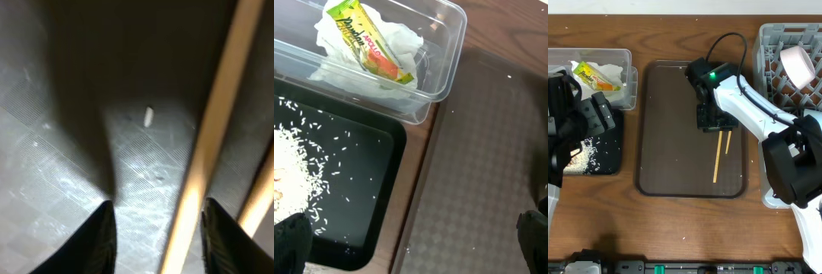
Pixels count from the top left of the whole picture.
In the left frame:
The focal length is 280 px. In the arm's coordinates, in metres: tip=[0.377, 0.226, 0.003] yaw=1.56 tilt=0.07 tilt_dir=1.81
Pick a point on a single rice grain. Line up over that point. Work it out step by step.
Single rice grain: at (149, 116)
Spot straight below the gripper: (152, 203)
Error right in the picture: about -0.001 m
Error up in the picture: about 0.036 m
Picture right, in the arm's axes = (cos(yaw), sin(yaw)) = (cos(1.56), sin(1.56)) = (0.011, 1.000)
Picture up, in the arm's axes = (-sin(yaw), cos(yaw)) = (-1.000, 0.011)
Move = error right * picture right + error up * picture up = -0.001 * (0.011, 1.000) + 0.036 * (-1.000, 0.011) = (-0.036, -0.001) m
Goal = tip + move = (0.377, 0.226) + (-0.036, -0.001) = (0.341, 0.225) m
Length of the move = sqrt((-0.036)^2 + (-0.001)^2) = 0.036 m
Already lined up (within 0.02 m)? 0.036 >= 0.02, so no
